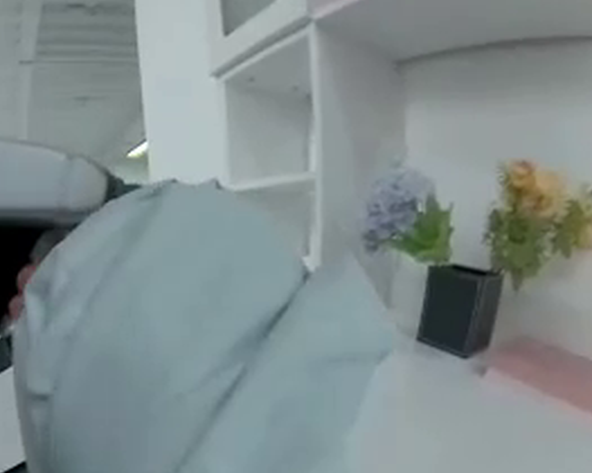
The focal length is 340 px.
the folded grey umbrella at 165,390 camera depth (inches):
2.6
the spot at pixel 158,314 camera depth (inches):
2.9
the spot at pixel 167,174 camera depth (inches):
61.8
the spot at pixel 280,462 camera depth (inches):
2.5
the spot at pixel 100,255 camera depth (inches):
3.2
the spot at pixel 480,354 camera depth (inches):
19.2
